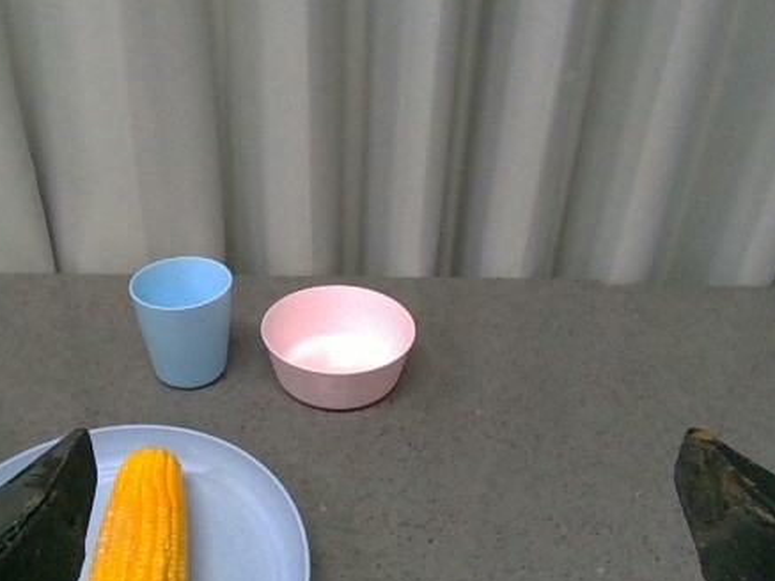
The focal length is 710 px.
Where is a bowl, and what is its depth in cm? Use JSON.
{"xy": [337, 342], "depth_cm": 60.1}
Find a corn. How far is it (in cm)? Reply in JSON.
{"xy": [139, 573], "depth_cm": 35.2}
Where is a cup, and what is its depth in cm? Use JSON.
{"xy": [183, 319], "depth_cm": 51.0}
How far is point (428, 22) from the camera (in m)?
0.601
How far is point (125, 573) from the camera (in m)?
0.350
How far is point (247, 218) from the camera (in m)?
0.712
